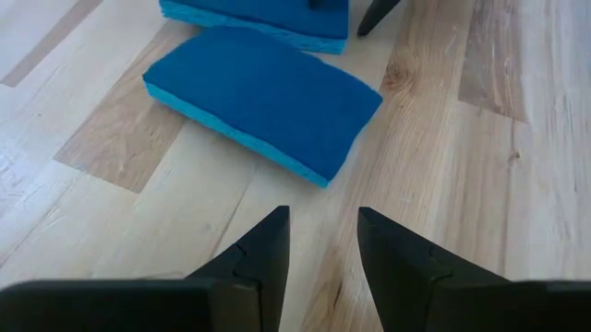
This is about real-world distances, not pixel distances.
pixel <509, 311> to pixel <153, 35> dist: 0.199m.
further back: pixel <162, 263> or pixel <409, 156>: Pixel <409, 156>.
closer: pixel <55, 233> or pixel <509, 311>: Pixel <509, 311>.
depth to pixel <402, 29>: 0.192m.
